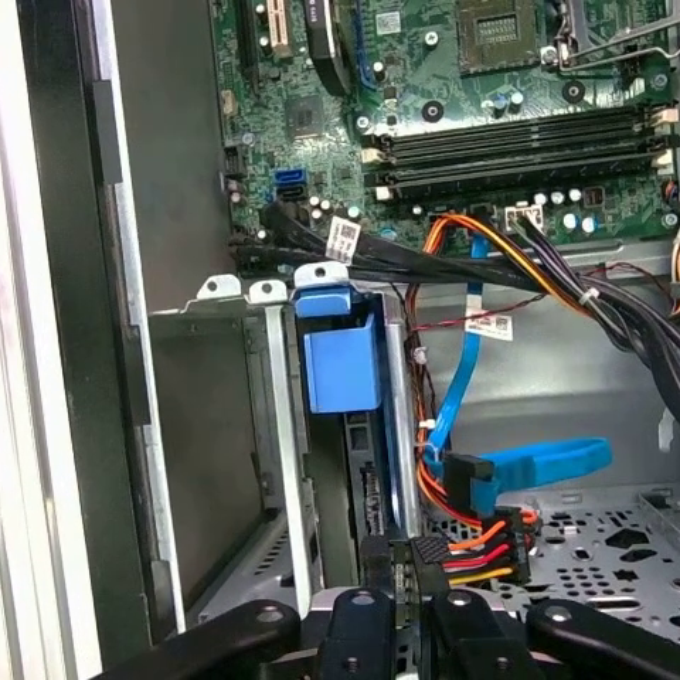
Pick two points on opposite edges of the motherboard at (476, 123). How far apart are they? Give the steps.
True span ≈ 24.4 cm
Edge pixels: (223, 123), (675, 123)
Span in the image = 675 - 223 = 452 px
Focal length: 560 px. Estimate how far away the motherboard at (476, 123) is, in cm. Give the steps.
Distance = focal length * true span / span in the image = 560 * 24.4 / 452 = 30.2 cm
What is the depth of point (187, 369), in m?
0.255
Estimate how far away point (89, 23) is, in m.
0.175
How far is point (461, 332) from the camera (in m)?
0.333
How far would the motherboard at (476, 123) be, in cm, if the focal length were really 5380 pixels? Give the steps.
Distance = focal length * true span / span in the image = 5380 * 24.4 / 452 = 290.4 cm
